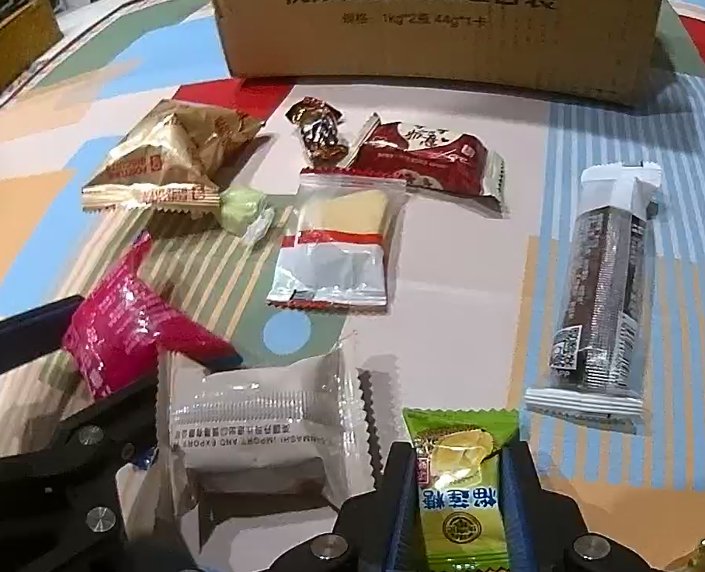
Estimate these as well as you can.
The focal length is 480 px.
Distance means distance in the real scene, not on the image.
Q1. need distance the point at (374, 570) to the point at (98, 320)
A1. 124 mm.

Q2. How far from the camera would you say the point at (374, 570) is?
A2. 69 mm.

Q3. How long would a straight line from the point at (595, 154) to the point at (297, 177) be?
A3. 129 mm.

